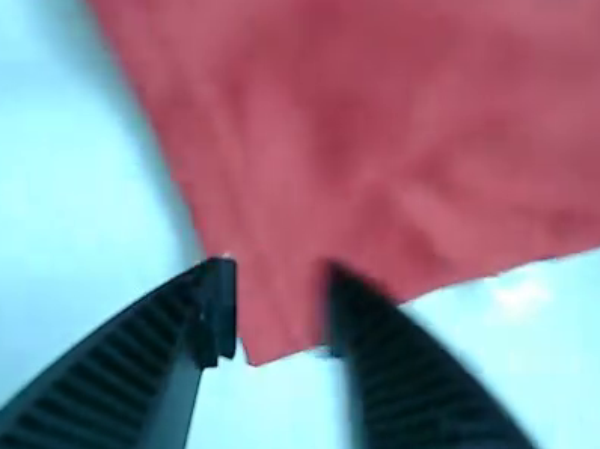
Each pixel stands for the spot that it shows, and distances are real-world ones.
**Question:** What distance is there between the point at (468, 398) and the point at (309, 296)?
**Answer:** 0.10 m

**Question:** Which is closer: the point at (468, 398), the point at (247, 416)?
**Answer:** the point at (468, 398)

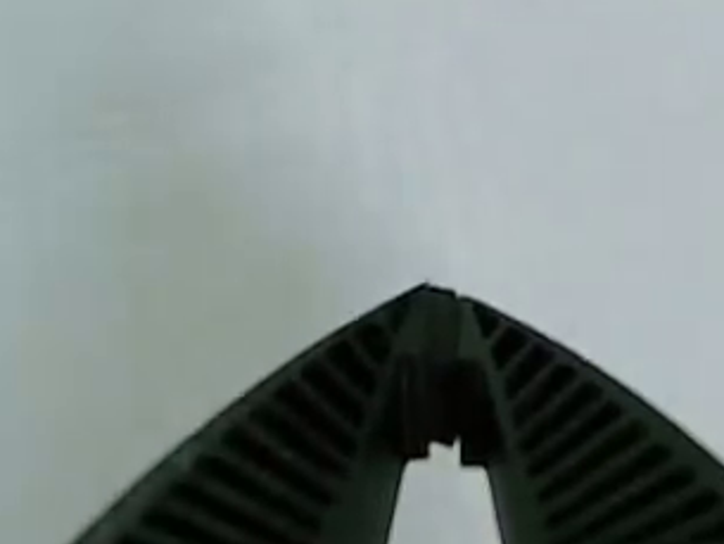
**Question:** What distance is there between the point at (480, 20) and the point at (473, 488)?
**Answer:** 0.10 m

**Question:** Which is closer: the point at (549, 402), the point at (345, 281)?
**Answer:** the point at (549, 402)

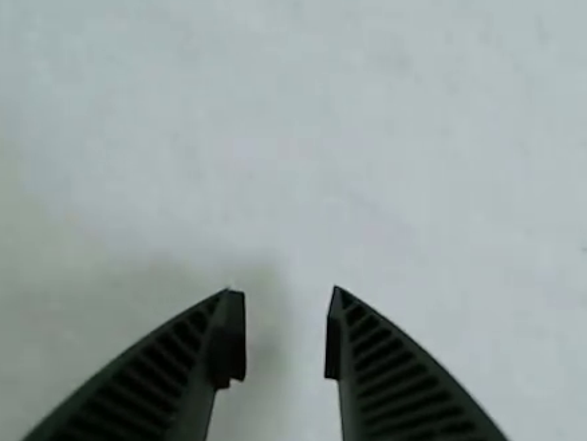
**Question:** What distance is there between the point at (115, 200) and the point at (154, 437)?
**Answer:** 0.07 m

